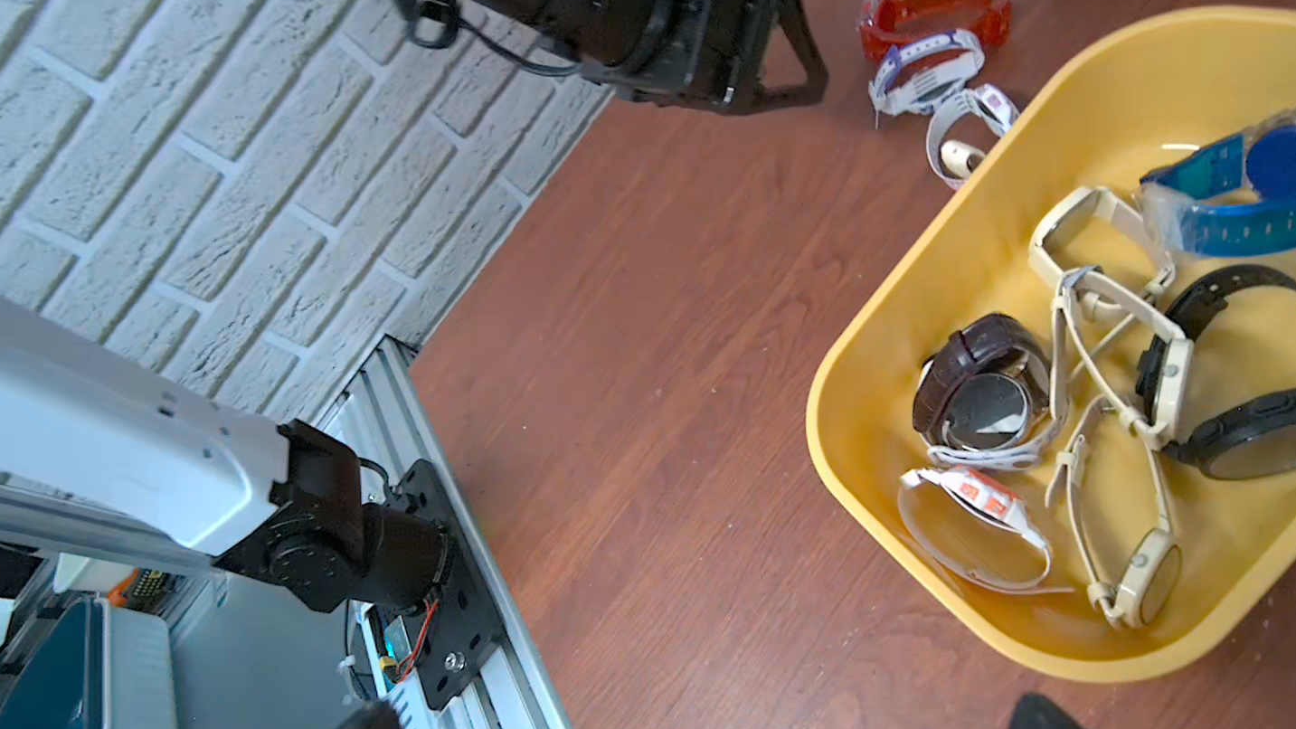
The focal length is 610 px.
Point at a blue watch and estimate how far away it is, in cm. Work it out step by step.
Pixel: (1295, 158)
Edges: (1240, 131), (1293, 247)
Apparent span = √((1293 - 1240)² + (247 - 131)²) = 128 px
Physical span ≈ 5.4 cm
Distance from the camera = focal length × physical span / apparent span = 610 × 5.4 / 128 = 25.7 cm
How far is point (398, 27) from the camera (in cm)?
55.2
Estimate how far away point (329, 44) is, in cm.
52.8
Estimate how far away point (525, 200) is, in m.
0.690
